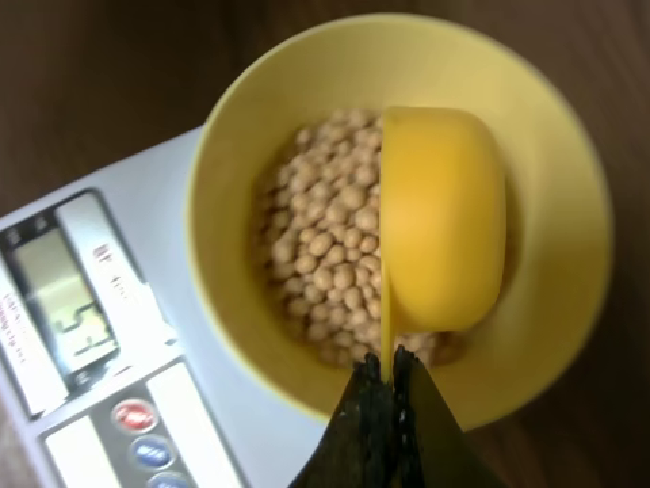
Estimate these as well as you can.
The scoop located at (442, 171) from the scale located at (141, 412), distance? I need it in cm. Number only.
13.8
Whats the length of the scoop located at (442, 171)
I need it in cm. Number only.
5.9
Figure out whether the scale located at (141, 412) or the scoop located at (442, 171) is nearer the camera.
scoop
Tell me the distance from the viewpoint to the bowl located at (370, 61). I need it in cm. Number only.
14.1
